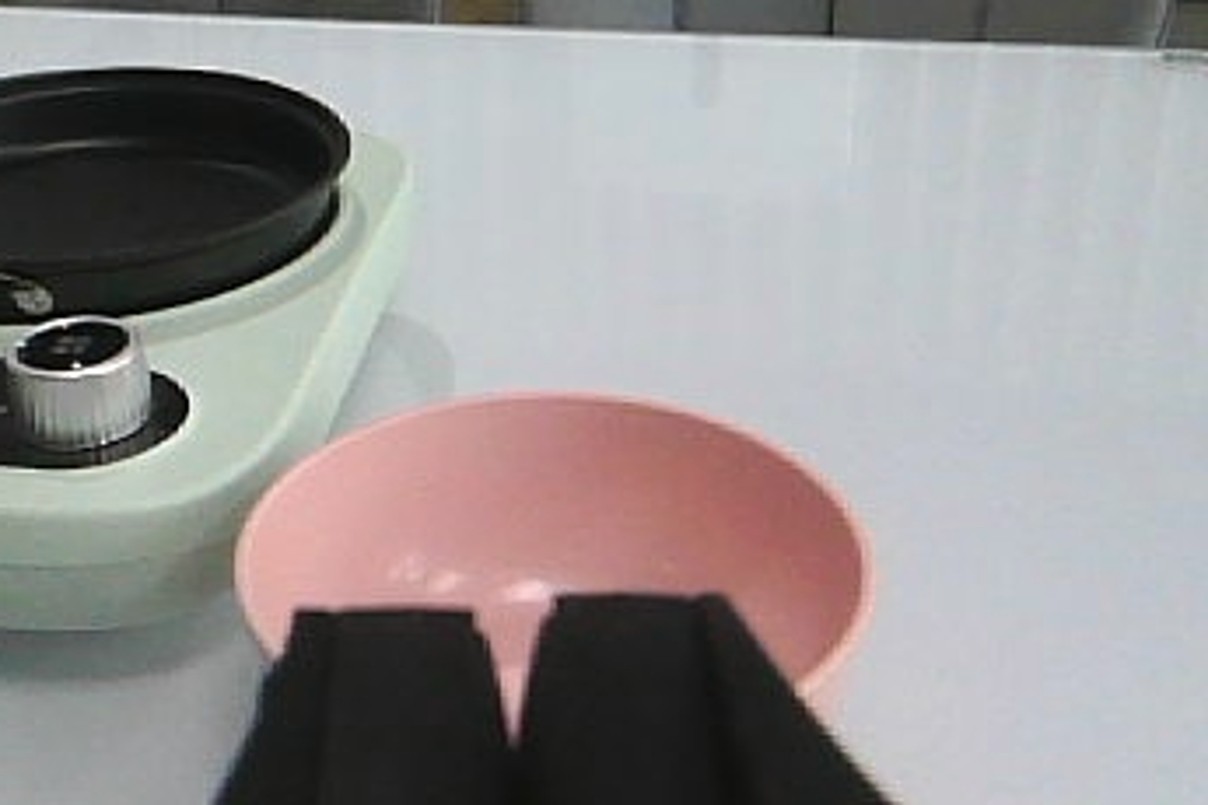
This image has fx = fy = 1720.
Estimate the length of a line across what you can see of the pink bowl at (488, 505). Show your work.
Physical size ~ 13.1 cm
Edge pixels: (235, 571), (861, 534)
Size in the image = sqrt((861 - 235)**2 + (571 - 534)**2) = 627 px
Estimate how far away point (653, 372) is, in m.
0.56
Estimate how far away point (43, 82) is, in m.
0.59
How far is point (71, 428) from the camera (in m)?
0.40
